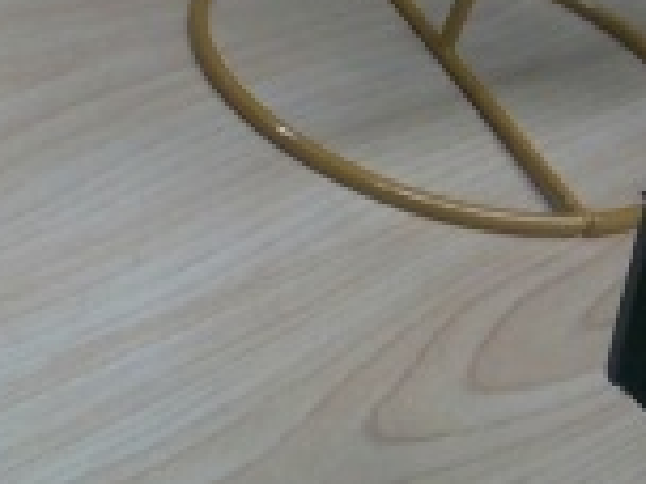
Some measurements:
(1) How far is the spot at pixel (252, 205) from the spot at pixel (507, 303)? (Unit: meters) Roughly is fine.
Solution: 0.06
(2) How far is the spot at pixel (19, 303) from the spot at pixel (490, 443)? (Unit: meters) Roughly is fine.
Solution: 0.10
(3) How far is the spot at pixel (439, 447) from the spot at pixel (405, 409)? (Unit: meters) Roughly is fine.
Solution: 0.01
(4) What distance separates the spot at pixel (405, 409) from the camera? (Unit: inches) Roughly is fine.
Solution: 8
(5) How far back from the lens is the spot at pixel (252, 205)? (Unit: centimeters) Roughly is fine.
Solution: 23
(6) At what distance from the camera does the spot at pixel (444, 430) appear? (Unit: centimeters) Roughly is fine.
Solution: 20
